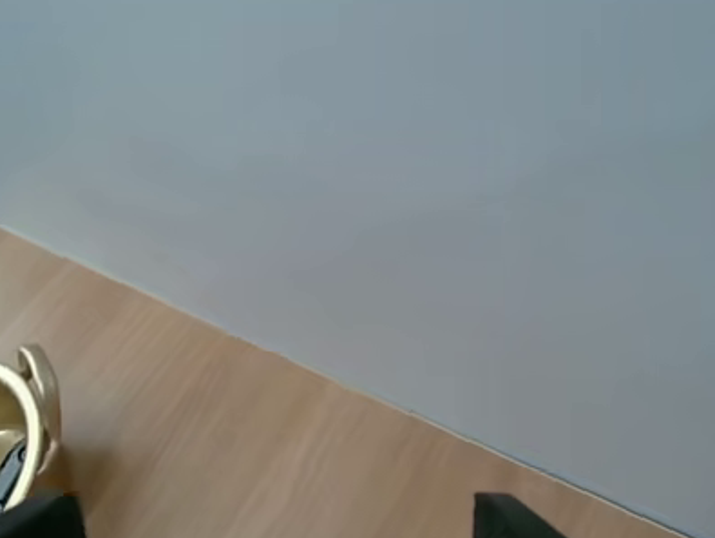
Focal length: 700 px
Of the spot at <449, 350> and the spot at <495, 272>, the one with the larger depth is the spot at <449, 350>.
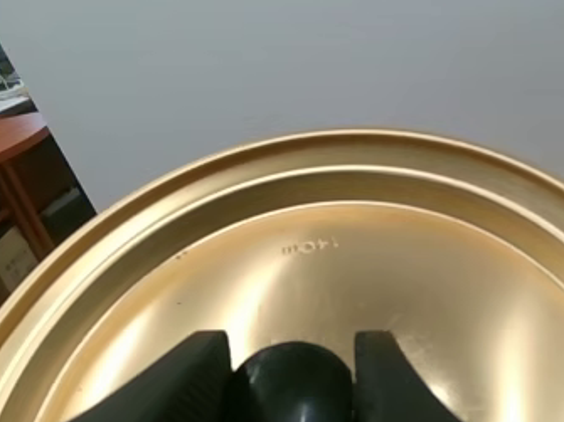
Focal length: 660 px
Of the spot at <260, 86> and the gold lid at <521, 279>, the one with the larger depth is the spot at <260, 86>.
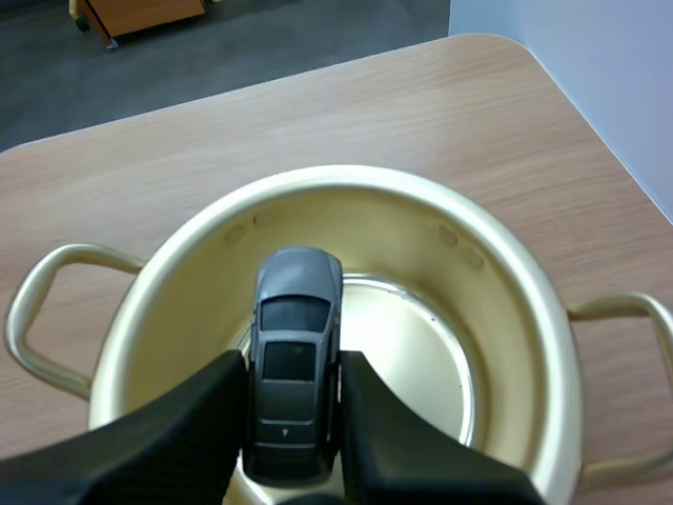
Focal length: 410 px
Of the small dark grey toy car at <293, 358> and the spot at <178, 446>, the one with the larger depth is the small dark grey toy car at <293, 358>.
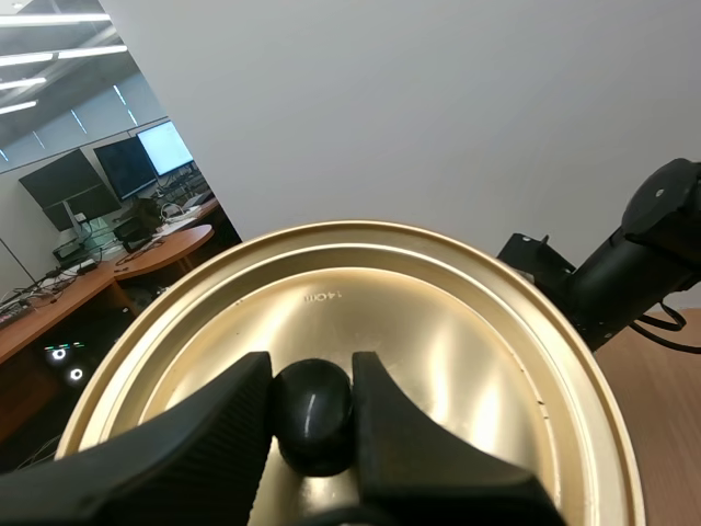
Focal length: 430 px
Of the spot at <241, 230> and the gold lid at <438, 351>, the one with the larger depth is the spot at <241, 230>.
